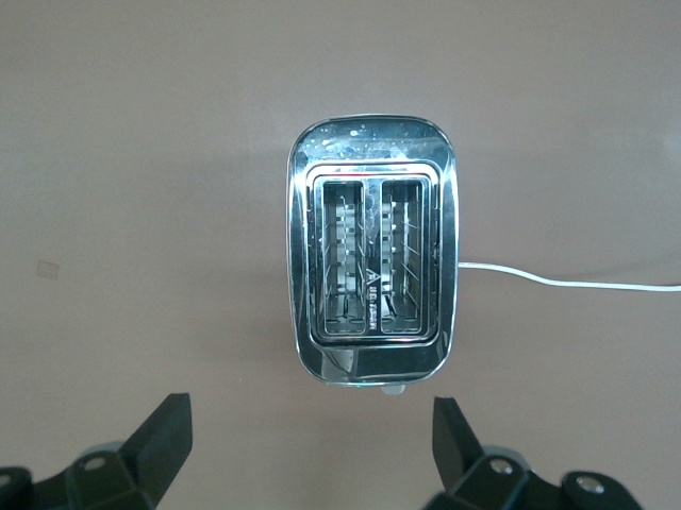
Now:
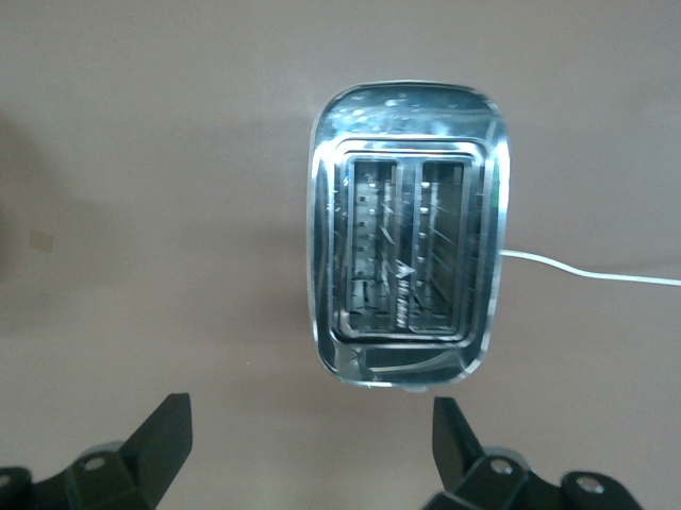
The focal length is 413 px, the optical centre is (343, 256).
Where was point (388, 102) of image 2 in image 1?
[352, 132]
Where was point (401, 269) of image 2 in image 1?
[371, 277]
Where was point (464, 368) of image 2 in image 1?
[432, 365]
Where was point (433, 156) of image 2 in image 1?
[393, 177]
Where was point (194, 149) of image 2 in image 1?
[188, 181]
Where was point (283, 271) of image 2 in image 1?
[272, 290]
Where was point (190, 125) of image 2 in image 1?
[185, 160]
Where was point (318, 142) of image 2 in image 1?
[293, 169]
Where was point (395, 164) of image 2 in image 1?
[361, 185]
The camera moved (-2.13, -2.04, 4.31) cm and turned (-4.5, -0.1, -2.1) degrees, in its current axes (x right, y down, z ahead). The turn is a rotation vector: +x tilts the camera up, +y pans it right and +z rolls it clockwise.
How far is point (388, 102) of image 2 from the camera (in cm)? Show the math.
In image 1: (352, 132)
Lens distortion: small
With the camera's turn undone = (352, 132) rotated by (4.5, 0.1, 2.1) degrees = (358, 96)
Shift in x = 358 − 388 = -30 px
Pixels from centre = 358 − 343 = 15 px
Depth = (focal length × move right − pixels from centre × move ahead) ÷ shift = (413 × (-2.13) − 15 × 4.31) ÷ (-30) = (-879.69 − 64.65) ÷ (-30) = -944.34 ÷ (-30) = 31.5 cm
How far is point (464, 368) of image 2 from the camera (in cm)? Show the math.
In image 1: (432, 365)
Lens distortion: small
With the camera's turn undone = (432, 365) rotated by (4.5, 0.1, 2.1) degrees = (428, 334)
Shift in x = 428 − 464 = -36 px
Pixels from centre = 428 − 343 = 85 px
Depth = (focal length × move right − pixels from centre × move ahead) ÷ shift = (413 × (-2.13) − 85 × 4.31) ÷ (-36) = (-879.69 − 366.35) ÷ (-36) = -1246.04 ÷ (-36) = 34.6 cm
